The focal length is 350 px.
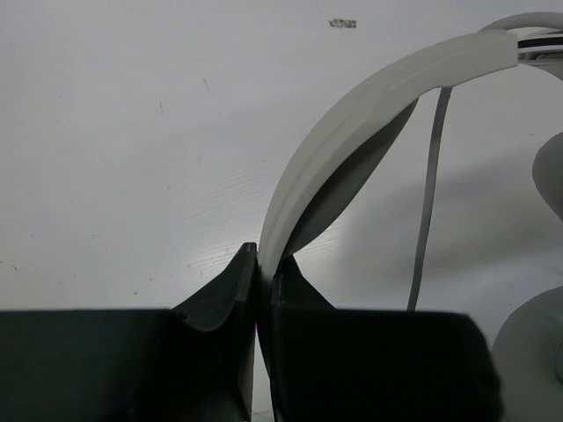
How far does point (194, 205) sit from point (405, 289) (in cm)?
24.9

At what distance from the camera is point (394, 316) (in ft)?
0.111

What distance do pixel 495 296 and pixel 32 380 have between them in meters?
0.382

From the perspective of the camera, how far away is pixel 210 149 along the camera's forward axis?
16.06 inches

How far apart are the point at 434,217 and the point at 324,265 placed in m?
0.122

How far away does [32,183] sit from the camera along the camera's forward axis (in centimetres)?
45.7

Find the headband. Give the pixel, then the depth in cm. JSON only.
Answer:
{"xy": [369, 105], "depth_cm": 9.4}

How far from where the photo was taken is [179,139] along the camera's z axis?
1.372ft

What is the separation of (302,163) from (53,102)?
1.634ft

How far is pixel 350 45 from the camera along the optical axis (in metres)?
0.386

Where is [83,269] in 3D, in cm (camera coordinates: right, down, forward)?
(-24.7, 6.9, 42.7)

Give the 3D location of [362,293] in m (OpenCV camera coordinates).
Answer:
(0.084, 0.081, 0.356)

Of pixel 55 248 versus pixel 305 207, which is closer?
pixel 305 207

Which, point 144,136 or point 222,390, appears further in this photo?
point 144,136

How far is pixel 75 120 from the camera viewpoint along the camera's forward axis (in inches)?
17.85

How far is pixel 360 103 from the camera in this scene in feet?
0.321

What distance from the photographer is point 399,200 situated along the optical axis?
35.7cm
